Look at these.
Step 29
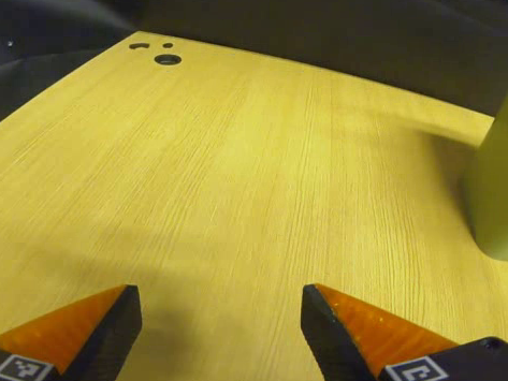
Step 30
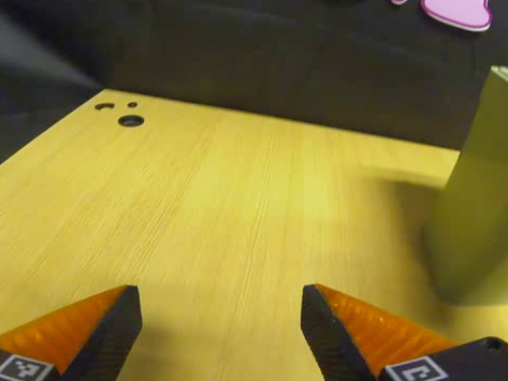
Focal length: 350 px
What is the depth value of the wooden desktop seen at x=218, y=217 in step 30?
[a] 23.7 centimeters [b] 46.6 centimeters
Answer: b
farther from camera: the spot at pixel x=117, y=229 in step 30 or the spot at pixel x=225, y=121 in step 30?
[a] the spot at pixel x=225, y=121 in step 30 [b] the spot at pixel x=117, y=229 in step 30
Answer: a
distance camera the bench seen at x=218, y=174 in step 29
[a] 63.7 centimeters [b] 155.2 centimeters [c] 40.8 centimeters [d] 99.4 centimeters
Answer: c
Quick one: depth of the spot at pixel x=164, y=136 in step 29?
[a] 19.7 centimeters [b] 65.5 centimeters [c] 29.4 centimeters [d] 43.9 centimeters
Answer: d
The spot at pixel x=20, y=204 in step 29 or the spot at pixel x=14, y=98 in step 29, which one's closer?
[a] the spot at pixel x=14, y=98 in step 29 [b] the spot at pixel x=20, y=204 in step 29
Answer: b
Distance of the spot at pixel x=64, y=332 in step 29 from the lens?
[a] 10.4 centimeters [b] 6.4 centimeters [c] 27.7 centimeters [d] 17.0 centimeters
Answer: a
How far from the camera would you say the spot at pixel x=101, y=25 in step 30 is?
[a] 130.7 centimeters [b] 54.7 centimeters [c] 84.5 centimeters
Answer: b
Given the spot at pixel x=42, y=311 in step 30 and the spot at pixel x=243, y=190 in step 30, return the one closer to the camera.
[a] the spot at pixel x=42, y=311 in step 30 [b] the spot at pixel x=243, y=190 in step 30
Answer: a
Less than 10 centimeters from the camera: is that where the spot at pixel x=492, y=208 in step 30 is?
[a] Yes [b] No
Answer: b
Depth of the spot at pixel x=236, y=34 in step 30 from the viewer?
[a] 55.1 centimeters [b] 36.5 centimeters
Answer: a
